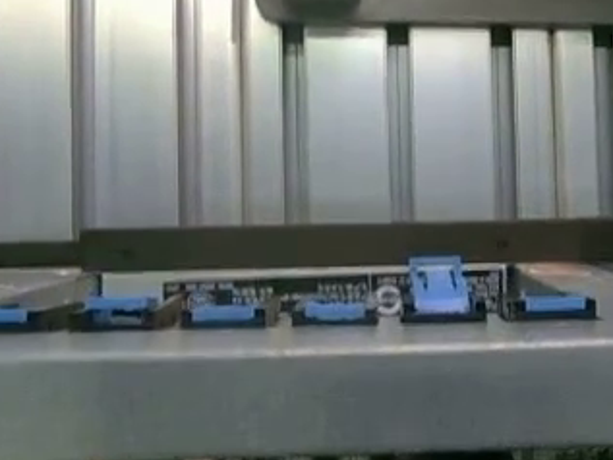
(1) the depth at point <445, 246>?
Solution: It's roughly 0.27 m from the lens.
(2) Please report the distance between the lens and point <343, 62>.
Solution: It's roughly 0.29 m from the lens.
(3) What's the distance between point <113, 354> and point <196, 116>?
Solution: Roughly 0.18 m in a straight line.
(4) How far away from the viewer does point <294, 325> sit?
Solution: That's 0.14 m.
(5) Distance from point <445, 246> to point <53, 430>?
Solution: It comes to 0.17 m.
